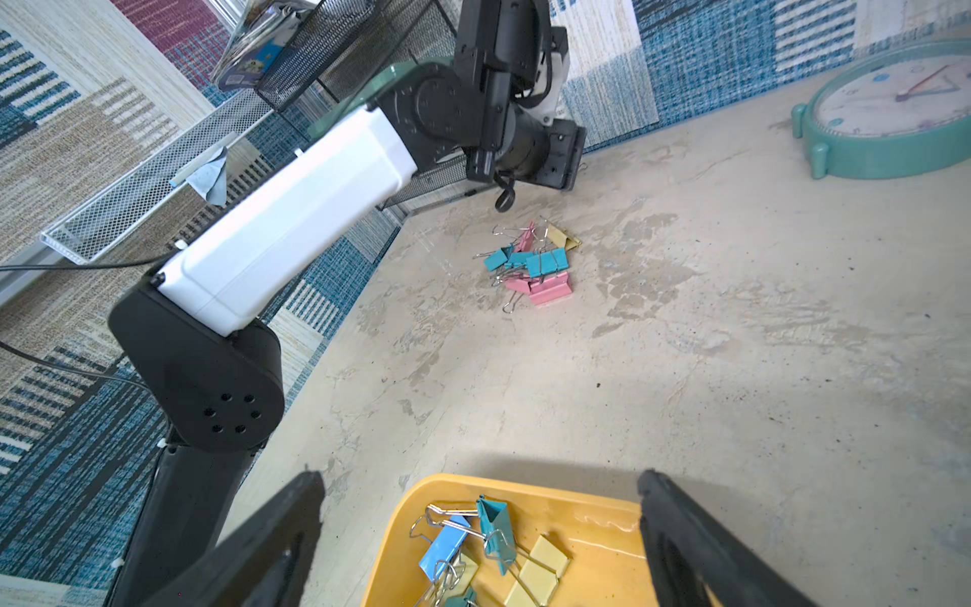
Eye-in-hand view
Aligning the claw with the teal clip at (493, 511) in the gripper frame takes 0.4 in right and 7.1 in down.
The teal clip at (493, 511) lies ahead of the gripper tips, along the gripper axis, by 4.5 in.
